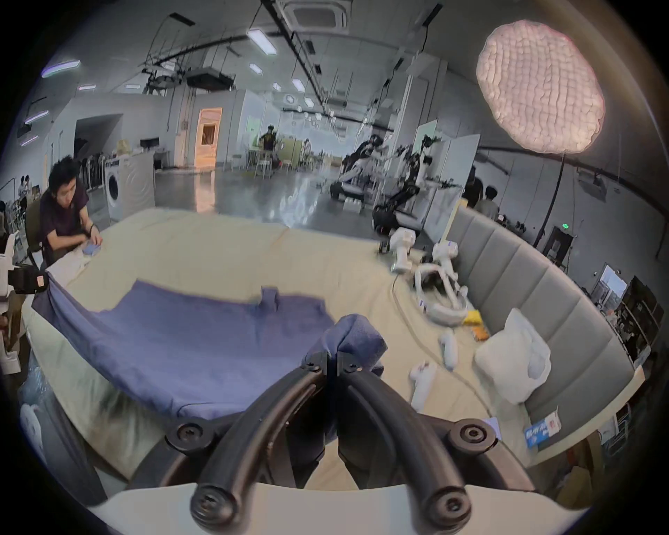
The camera depth at the point at (230, 179) is 413 cm.
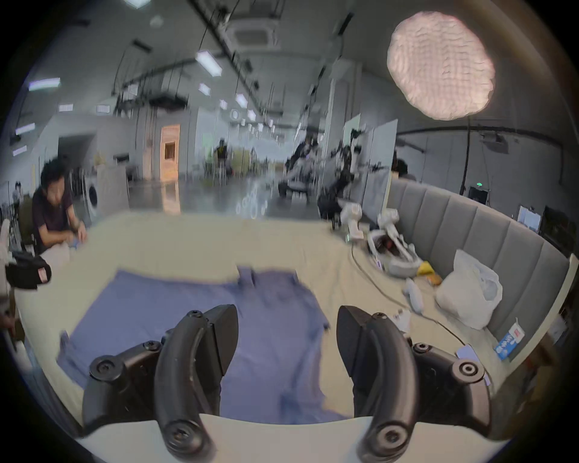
The camera depth at the point at (283, 118) is 609 cm.
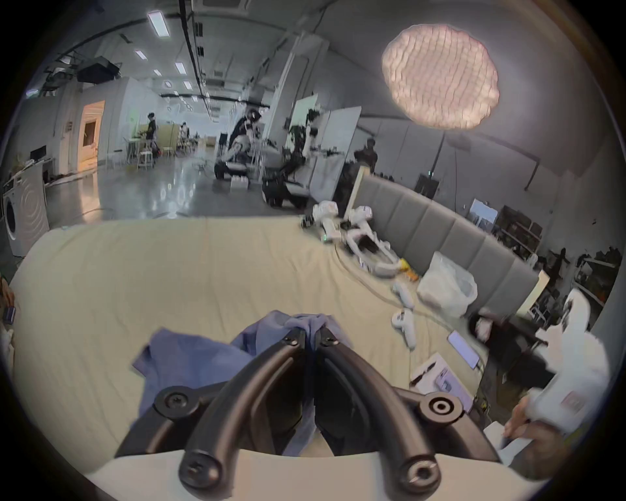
The camera depth at the point at (212, 313) is 38 cm.
